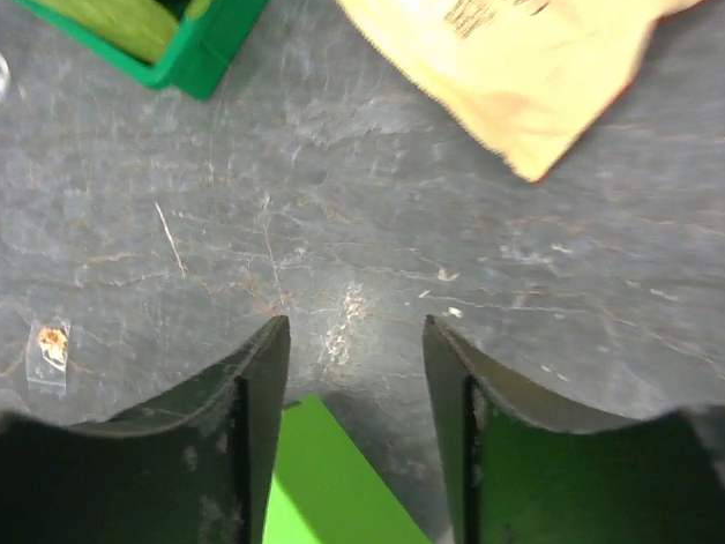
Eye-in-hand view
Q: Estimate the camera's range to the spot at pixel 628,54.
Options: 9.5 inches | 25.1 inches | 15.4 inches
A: 9.5 inches
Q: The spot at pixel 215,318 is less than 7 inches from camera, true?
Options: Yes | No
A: No
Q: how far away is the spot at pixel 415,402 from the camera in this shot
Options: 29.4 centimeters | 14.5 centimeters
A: 29.4 centimeters
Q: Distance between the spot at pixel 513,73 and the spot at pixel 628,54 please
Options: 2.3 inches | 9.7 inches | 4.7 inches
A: 2.3 inches
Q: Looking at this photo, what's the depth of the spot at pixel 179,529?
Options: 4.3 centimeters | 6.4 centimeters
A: 6.4 centimeters
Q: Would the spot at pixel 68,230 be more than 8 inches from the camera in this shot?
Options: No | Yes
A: Yes
